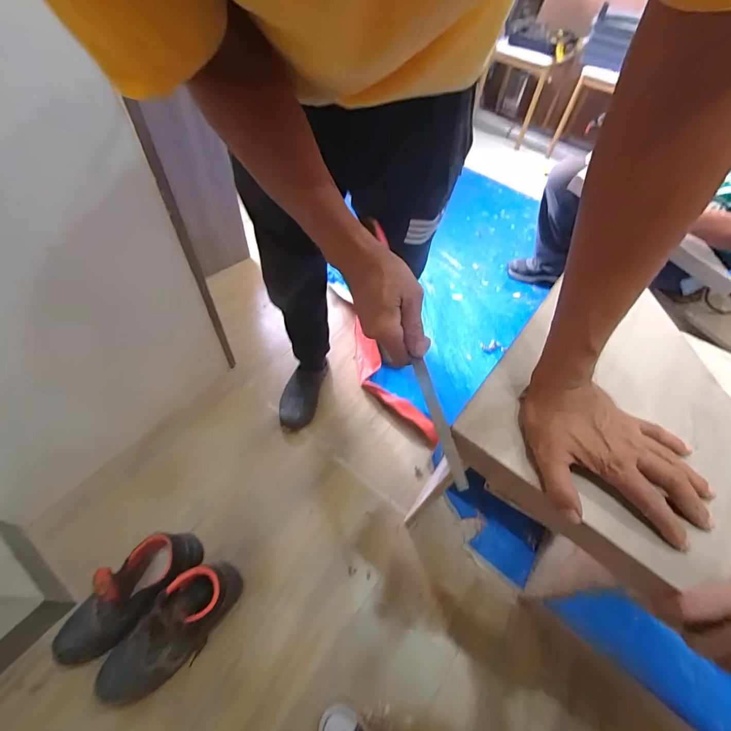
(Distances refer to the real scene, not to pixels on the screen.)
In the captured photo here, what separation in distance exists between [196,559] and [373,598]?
389 millimetres

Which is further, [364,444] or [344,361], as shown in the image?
[344,361]

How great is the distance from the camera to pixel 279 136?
33.7 cm

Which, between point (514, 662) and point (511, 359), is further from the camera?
point (514, 662)

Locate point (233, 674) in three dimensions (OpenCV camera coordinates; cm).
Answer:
(-25.0, 58.6, 69.5)

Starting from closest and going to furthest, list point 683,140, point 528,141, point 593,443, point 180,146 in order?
point 683,140 < point 593,443 < point 180,146 < point 528,141

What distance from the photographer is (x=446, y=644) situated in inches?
29.76

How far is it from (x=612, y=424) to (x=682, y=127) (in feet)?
0.74

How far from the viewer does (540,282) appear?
1443 mm

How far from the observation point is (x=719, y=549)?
305 mm

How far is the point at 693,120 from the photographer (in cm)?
21.7

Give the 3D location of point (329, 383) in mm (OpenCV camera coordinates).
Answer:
(-110, 55, 1131)

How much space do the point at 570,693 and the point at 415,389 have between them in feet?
2.42

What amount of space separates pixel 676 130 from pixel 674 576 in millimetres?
319

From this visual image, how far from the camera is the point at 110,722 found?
658 mm

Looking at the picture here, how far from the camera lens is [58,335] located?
2.267 feet

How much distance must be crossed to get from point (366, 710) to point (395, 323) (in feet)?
2.46

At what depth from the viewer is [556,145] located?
2069 millimetres

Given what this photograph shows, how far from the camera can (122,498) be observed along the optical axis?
3.038ft

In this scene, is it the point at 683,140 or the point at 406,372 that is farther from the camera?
the point at 406,372

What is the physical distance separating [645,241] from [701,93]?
0.08 metres

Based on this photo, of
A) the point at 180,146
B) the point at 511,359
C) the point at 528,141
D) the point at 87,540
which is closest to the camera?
the point at 511,359

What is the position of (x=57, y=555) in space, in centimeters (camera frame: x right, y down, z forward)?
(-70.5, 43.4, 83.9)
